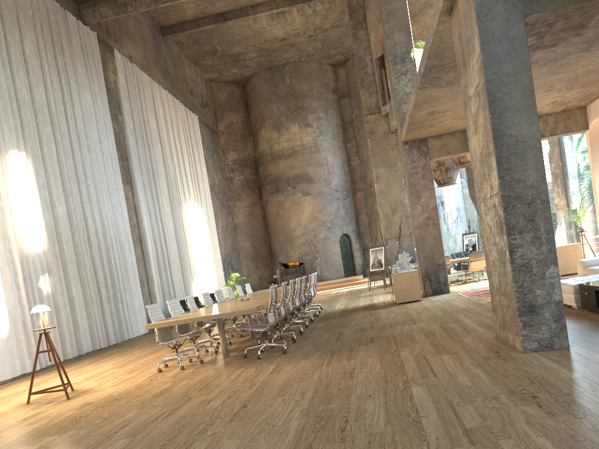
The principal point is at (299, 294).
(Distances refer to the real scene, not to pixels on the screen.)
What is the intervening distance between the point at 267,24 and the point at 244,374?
19.6m

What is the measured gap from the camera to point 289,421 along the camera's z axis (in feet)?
13.6

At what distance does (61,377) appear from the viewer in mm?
6784

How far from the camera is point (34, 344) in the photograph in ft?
32.5

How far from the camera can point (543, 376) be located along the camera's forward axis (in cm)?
425

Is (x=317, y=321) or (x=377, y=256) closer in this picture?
(x=317, y=321)

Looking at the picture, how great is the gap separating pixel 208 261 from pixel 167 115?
5.90 meters

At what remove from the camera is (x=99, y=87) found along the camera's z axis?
1426 centimetres

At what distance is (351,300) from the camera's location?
50.4ft

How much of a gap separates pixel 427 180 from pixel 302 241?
14.3 metres

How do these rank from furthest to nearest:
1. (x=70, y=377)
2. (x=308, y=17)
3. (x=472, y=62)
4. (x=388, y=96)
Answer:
(x=308, y=17) > (x=388, y=96) > (x=70, y=377) > (x=472, y=62)

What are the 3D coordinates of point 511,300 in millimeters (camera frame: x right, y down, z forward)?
(2189, 64, 5308)

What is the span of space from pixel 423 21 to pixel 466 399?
14464mm

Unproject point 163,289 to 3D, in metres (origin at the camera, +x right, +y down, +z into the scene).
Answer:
(-4.34, -0.16, 16.39)

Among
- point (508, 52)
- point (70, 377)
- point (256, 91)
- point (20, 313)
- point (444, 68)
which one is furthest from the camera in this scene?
point (256, 91)

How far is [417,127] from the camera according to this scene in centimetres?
1136

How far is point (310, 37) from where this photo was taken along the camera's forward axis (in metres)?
23.5

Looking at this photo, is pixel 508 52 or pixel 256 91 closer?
pixel 508 52

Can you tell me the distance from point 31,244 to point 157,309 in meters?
4.15

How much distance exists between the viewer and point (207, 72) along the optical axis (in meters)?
25.6

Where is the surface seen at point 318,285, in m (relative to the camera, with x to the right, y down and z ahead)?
(0.90, -0.43, 24.46)

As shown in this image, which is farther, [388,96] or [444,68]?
[388,96]

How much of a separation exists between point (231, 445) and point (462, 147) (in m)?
10.8
